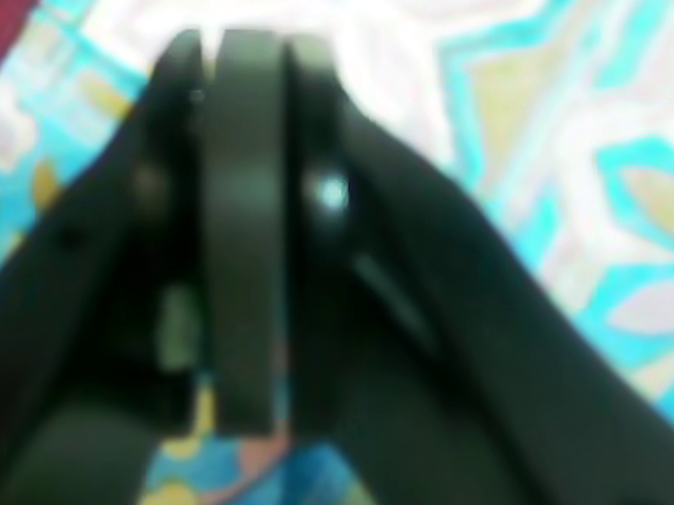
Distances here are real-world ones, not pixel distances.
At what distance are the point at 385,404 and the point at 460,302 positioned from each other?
18 millimetres

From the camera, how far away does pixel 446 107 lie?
160mm

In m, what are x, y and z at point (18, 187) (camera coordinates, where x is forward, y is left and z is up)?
(0.154, 0.053, 0.011)

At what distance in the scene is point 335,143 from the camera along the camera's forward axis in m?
0.10

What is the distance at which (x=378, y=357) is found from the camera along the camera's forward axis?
89mm

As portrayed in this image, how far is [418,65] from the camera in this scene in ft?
0.53

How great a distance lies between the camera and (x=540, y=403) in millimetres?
68

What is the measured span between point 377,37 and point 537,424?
0.10 metres

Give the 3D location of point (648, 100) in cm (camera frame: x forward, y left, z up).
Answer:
(16.3, -5.2, 2.6)

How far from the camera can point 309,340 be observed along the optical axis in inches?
3.88

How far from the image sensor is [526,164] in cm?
16.1

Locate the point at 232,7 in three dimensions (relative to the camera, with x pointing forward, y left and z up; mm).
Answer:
(158, 18, 42)

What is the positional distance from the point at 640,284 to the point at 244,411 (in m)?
0.09

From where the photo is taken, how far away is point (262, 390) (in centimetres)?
9.9

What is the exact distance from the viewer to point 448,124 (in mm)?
160
